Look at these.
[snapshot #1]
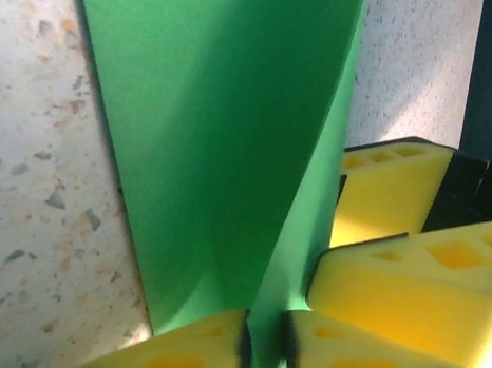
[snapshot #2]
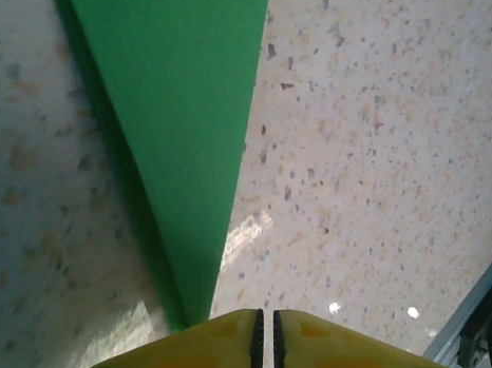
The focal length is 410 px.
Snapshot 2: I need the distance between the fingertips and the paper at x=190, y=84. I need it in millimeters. About 56 millimeters
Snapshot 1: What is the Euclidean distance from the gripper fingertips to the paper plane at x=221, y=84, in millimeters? About 55 millimeters
